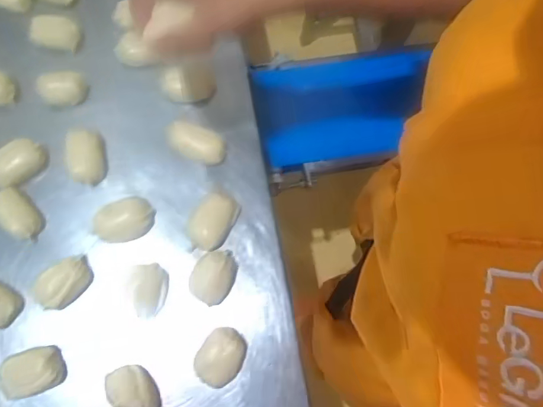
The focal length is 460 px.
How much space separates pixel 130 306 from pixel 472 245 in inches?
15.30

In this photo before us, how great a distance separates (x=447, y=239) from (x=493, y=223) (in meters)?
0.03

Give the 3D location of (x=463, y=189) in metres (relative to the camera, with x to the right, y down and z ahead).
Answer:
(0.089, -0.006, 0.219)

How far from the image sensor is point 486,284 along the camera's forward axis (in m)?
0.20

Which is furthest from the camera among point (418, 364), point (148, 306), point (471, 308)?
point (148, 306)

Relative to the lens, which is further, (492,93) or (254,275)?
(254,275)

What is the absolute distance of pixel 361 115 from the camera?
687mm

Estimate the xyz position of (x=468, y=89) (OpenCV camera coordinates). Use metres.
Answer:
(0.098, -0.057, 0.236)

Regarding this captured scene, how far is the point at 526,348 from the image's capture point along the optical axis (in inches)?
7.30

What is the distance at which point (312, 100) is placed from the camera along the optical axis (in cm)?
68.4

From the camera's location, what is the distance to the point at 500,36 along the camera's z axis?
0.24m

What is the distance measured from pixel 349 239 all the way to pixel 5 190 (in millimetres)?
1082

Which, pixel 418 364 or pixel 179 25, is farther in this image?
pixel 179 25

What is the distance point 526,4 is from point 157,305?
42.4cm

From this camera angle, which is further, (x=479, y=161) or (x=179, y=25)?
(x=179, y=25)

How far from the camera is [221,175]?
54.1 centimetres

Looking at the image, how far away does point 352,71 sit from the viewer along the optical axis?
70.1 centimetres

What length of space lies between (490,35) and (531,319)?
145mm

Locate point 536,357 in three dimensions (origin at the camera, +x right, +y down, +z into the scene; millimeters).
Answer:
(101, 59, 182)

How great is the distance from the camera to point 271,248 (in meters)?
0.53

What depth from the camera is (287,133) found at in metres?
0.66

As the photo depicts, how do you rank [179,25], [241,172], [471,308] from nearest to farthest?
[471,308], [179,25], [241,172]

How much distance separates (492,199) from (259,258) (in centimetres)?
34.3
